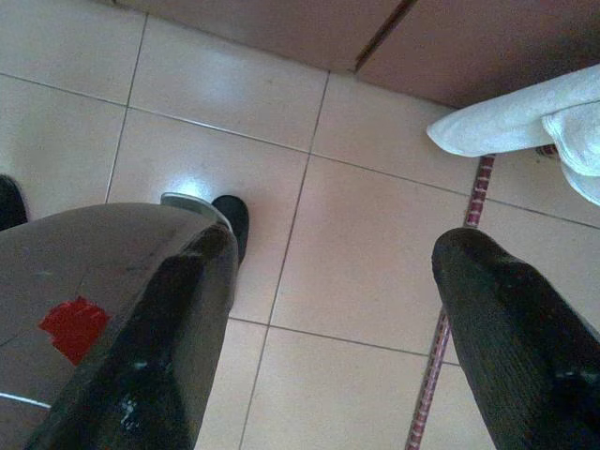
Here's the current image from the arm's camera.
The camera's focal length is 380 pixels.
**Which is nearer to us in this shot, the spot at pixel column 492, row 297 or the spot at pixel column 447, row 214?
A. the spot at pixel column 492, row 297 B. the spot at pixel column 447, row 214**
A. the spot at pixel column 492, row 297

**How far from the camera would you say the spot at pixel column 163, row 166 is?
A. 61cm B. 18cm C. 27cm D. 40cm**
A. 61cm

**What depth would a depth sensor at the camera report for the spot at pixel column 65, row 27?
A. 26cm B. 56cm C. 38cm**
B. 56cm

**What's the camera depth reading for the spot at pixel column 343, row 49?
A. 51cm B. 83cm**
A. 51cm

